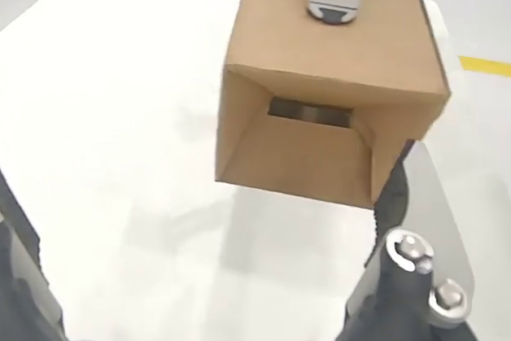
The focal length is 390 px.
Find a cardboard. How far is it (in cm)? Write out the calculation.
Position in the image: (383, 84)
Endpoints: (223, 74), (444, 105)
Span in the image = √((444 - 223)² + (105 - 74)²) = 223 px
True span ≈ 7.9 cm
Distance = focal length × true span / span in the image = 390 × 7.9 / 223 = 13.8 cm
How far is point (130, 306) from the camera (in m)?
0.27
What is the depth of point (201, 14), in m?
0.56
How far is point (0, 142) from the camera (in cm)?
37.3
